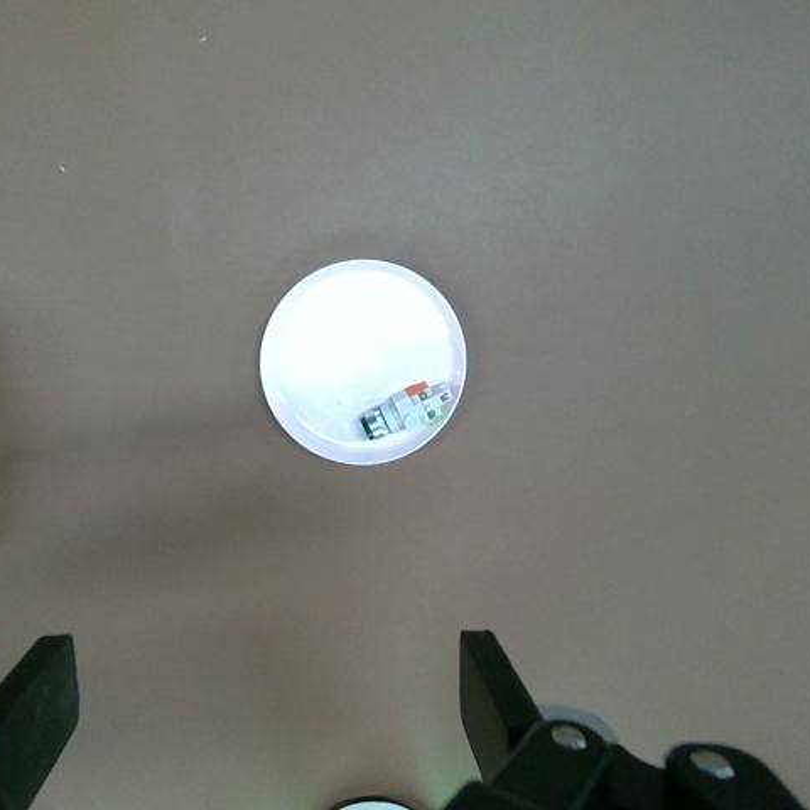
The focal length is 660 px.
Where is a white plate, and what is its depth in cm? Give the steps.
Location: (361, 329)
Edges: (290, 435), (434, 290)
Span in pixels = sqrt((434 - 290)^2 + (435 - 290)^2) = 204 px
Physical span: about 18.4 cm
Depth = focal length * physical span / span in pixels = 660 * 18.4 / 204 = 59.5 cm
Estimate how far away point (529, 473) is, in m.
0.616
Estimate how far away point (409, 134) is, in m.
0.568
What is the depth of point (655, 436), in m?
0.606
